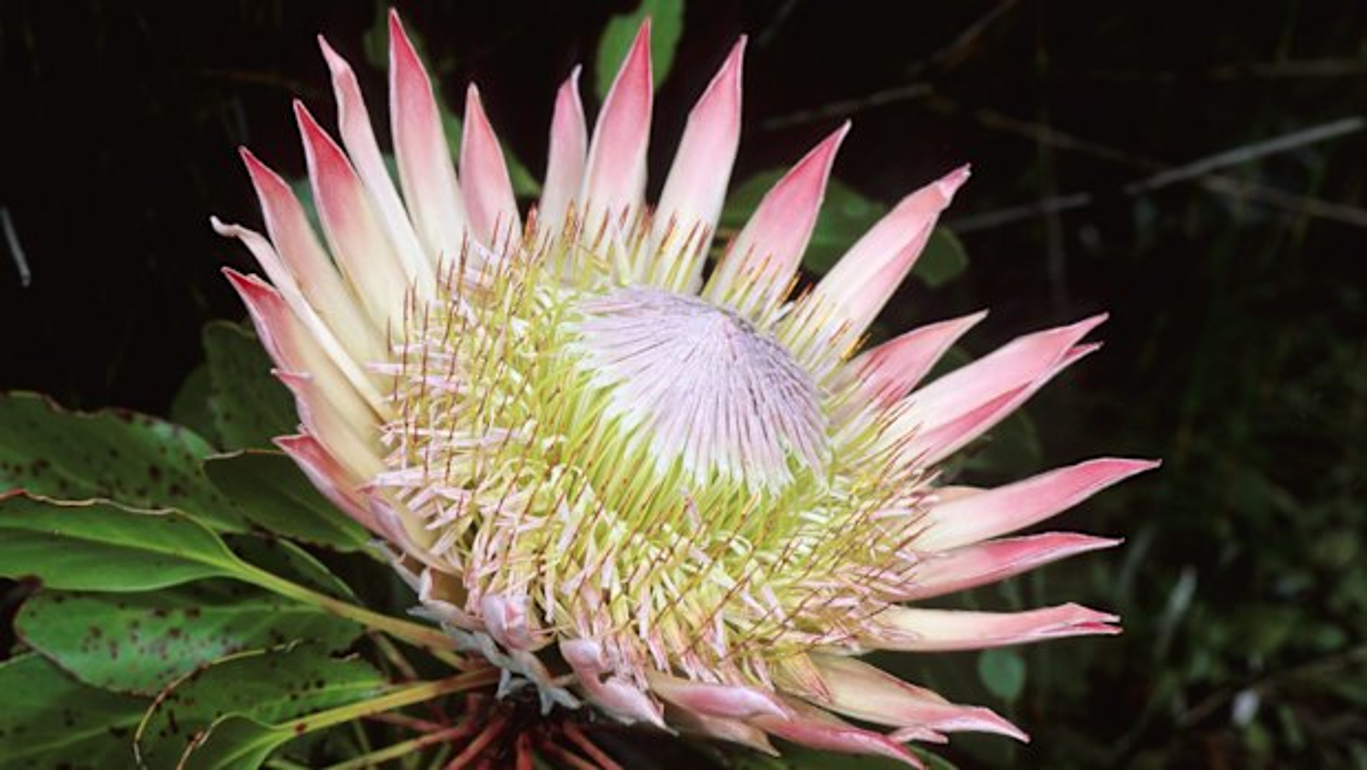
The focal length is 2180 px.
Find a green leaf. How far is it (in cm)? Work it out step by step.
Position in the image: (166, 632)
Endpoints: (20, 636), (356, 623)
Apparent size = √((356 - 20)² + (636 - 623)²) = 336 px
Physical size ≈ 5.9 cm
Distance = focal length × physical size / apparent size = 2180 × 5.9 / 336 = 38.3 cm
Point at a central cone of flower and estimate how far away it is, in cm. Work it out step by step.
Position in the image: (702, 387)
Endpoints: (580, 305), (823, 464)
Apparent size = √((823 - 580)² + (464 - 305)²) = 290 px
Physical size ≈ 5.4 cm
Distance = focal length × physical size / apparent size = 2180 × 5.4 / 290 = 40.6 cm
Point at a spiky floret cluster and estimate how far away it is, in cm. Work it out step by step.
Position in the image: (647, 471)
Endpoints: (400, 356), (907, 581)
Apparent size = √((907 - 400)² + (581 - 356)²) = 555 px
Physical size ≈ 10.2 cm
Distance = focal length × physical size / apparent size = 2180 × 10.2 / 555 = 40.1 cm
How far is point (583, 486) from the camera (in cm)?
39.6
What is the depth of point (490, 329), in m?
0.41
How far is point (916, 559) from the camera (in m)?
0.40
